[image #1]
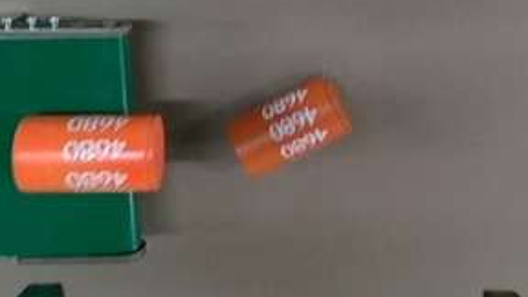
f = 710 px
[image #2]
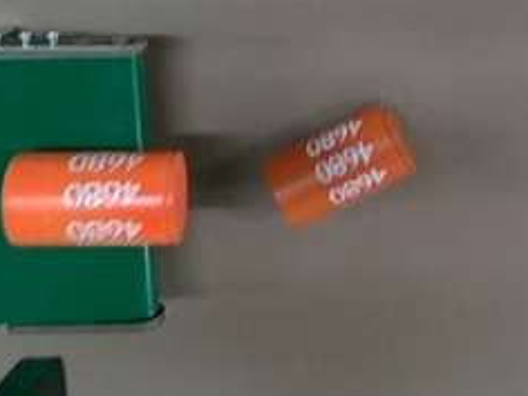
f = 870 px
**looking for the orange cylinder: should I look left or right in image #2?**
left

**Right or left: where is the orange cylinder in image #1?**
left

